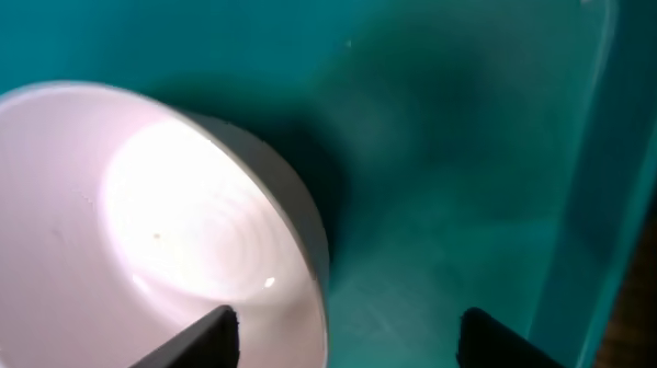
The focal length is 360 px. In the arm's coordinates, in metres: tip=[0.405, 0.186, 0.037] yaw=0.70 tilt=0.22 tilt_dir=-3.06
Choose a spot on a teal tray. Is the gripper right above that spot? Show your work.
Teal tray: at (472, 164)
Where the gripper would land: (366, 260)
Error right in the picture ≈ 0.033 m
Error up in the picture ≈ 0.038 m
Picture right, in the arm's axes = (cos(yaw), sin(yaw)) = (cos(0.70), sin(0.70)) = (0.765, 0.644)
Picture up, in the arm's axes = (-sin(yaw), cos(yaw)) = (-0.644, 0.765)
Move = error right × picture right + error up × picture up = 0.033 × (0.765, 0.644) + 0.038 × (-0.644, 0.765) = (0.001, 0.050) m
Target = tip + move = (0.405, 0.186) + (0.001, 0.050) = (0.406, 0.236) m
Length of the move = √(0.001² + 0.050²) = 0.050 m
Lined up (within 0.02 m)? 0.050 ≥ 0.02, so no
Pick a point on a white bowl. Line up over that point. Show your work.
White bowl: at (144, 229)
Where the gripper would land: (366, 260)
Error right in the picture ≈ -0.083 m
Error up in the picture ≈ 0.010 m
Picture right, in the arm's axes = (cos(yaw), sin(yaw)) = (cos(0.70), sin(0.70)) = (0.765, 0.644)
Picture up, in the arm's axes = (-sin(yaw), cos(yaw)) = (-0.644, 0.765)
Move = error right × picture right + error up × picture up = -0.083 × (0.765, 0.644) + 0.010 × (-0.644, 0.765) = (-0.070, -0.046) m
Target = tip + move = (0.405, 0.186) + (-0.070, -0.046) = (0.335, 0.140) m
Length of the move = √((-0.070)² + (-0.046)²) = 0.084 m
Lined up before moving (within 0.02 m)? 0.084 ≥ 0.02, so no
